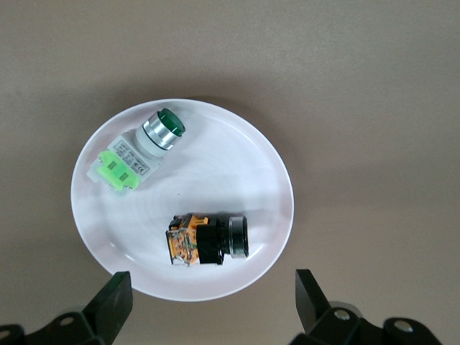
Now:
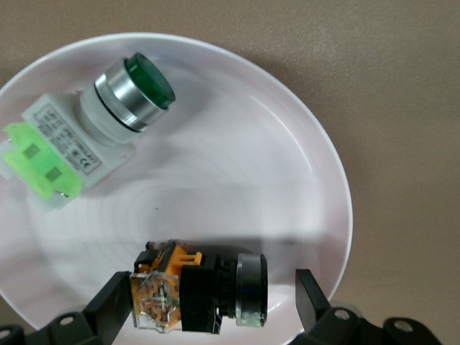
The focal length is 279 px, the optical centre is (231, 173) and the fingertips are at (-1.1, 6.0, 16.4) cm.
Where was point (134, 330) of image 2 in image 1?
[171, 266]
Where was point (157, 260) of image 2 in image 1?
[181, 224]
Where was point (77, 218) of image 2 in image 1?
[130, 203]
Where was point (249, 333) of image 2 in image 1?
[239, 263]
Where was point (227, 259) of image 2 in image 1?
[223, 221]
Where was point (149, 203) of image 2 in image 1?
[174, 191]
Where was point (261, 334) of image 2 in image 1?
[247, 266]
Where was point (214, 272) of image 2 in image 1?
[216, 227]
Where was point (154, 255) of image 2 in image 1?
[179, 221]
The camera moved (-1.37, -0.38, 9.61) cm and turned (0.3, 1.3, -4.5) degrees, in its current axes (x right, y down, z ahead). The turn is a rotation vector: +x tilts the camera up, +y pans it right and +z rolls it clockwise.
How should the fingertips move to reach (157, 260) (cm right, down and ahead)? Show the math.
In image 1: (181, 224)
Lens distortion: small
Corrected for the turn = (181, 224) rotated by (-0.3, -1.3, 4.5) degrees = (170, 221)
Disparity in y = 221 − 260 = -39 px
Pixels from centre = 221 − 173 = 48 px
Depth = (focal length × move down − pixels from centre × move ahead) ÷ disparity = (279 × (-0.38) − 48 × 9.61) ÷ (-39) = (-106.02 − 461.28) ÷ (-39) = -567.3 ÷ (-39) = 14.5 cm
Right of the camera = (x − centre x) × depth ÷ focal length = (157 − 231) × 14.5 ÷ 279 = -3.8 cm
Down from the camera = (y − centre y) × depth ÷ focal length = (260 − 173) × 14.5 ÷ 279 = 4.5 cm
From the fingertips = (right, down, depth) − fingertips = (-3.8, 4.5, 14.5) − (-1.1, 6.0, 16.4) = (-2.7, -1.5, -1.9) cm
Between the fingers? maybe
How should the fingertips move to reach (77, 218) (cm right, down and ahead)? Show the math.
In image 1: (130, 203)
Lens distortion: small
Corrected for the turn = (130, 203) rotated by (-0.3, -1.3, 4.5) degrees = (121, 196)
Disparity in x = 121 − 77 = 44 px
Pixels from centre = 121 − 231 = -110 px
Depth = (focal length × move right − pixels from centre × move ahead) ÷ disparity = (279 × (-1.37) − (-110) × 9.61) ÷ 44 = (-382.23 − (-1057.1)) ÷ 44 = 674.87 ÷ 44 = 15.3 cm
Right of the camera = (x − centre x) × depth ÷ focal length = (77 − 231) × 15.3 ÷ 279 = -8.4 cm
Down from the camera = (y − centre y) × depth ÷ focal length = (218 − 173) × 15.3 ÷ 279 = 2.5 cm
From the fingertips = (right, down, depth) − fingertips = (-8.4, 2.5, 15.3) − (-1.1, 6.0, 16.4) = (-7.3, -3.5, -1.1) cm
Between the fingers? no
